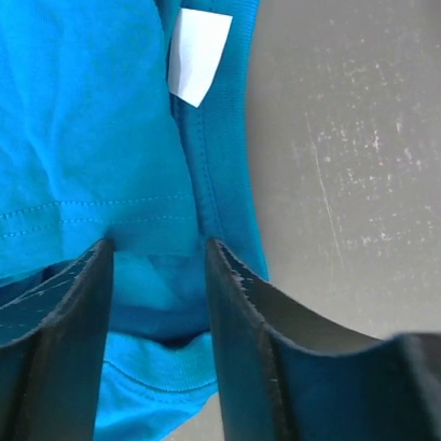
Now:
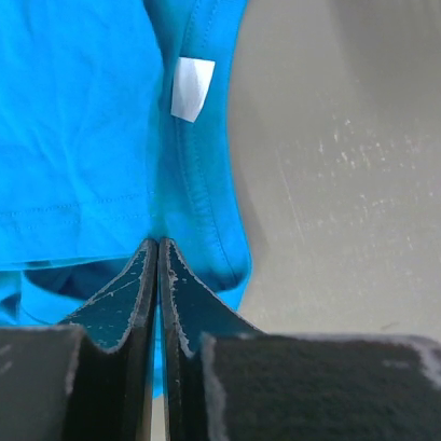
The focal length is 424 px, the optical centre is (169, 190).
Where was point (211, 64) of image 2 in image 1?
[227, 19]
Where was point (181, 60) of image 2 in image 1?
[183, 13]
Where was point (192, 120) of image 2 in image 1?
[197, 99]
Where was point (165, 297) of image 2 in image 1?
on the gripper
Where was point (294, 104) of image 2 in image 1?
[343, 78]
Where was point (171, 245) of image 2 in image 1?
on the gripper
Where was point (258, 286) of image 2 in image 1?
hidden
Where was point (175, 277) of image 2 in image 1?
on the gripper
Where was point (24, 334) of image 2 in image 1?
on the gripper
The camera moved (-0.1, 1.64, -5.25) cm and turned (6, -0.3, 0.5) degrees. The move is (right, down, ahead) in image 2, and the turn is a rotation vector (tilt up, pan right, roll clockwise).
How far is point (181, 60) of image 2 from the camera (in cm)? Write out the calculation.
Match in image 1: (183, 13)
Lens distortion: small
Without the rotation = (183, 13) rotated by (-6, 0.3, -0.5) degrees = (183, 63)
Parallax in y = 63 - 60 = 3 px, too small to triangulate
Estimated depth ≈ 18.4 cm
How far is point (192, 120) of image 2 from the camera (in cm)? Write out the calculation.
Match in image 1: (197, 99)
Lens distortion: small
Without the rotation = (197, 99) rotated by (-6, 0.3, -0.5) degrees = (198, 144)
Parallax in y = 144 - 120 = 24 px
Pixels from centre = 144 - 190 = -46 px
Depth = (focal length · move down - pixels from centre · move ahead) / parallax = (424 · 1.64 - (-46) · (-5.25)) / 24 = (695.36 - 241.5) / 24 = 453.86 / 24 = 18.9 cm
